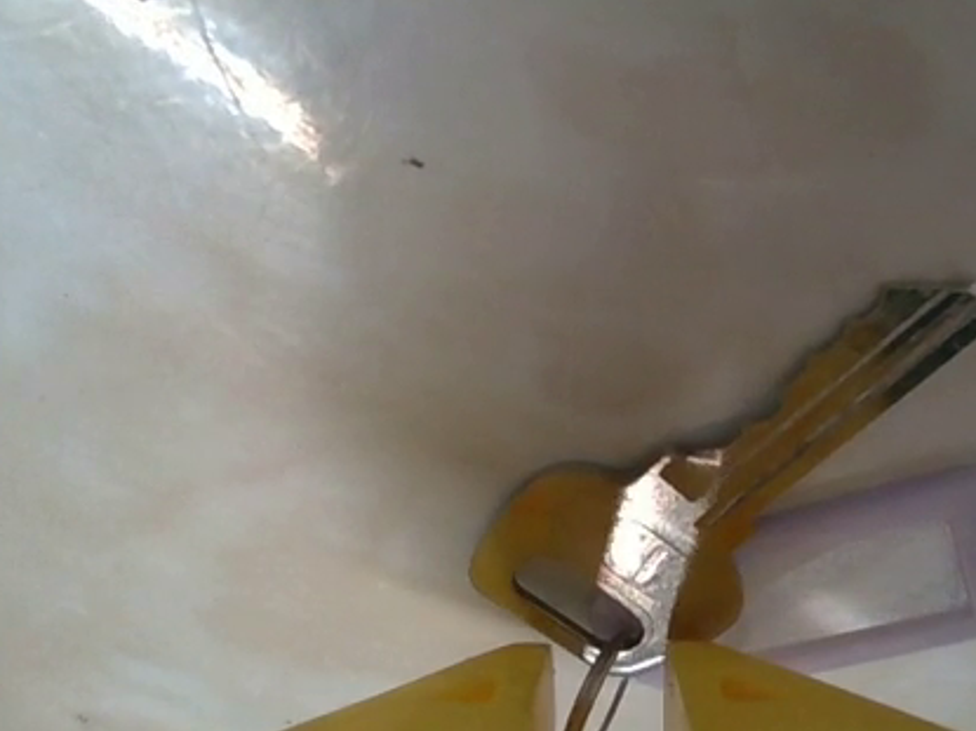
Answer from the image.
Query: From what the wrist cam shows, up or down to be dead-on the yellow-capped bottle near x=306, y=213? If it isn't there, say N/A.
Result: N/A
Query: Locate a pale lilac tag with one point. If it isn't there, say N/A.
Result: x=911, y=562
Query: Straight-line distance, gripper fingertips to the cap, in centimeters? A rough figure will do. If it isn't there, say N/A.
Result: N/A
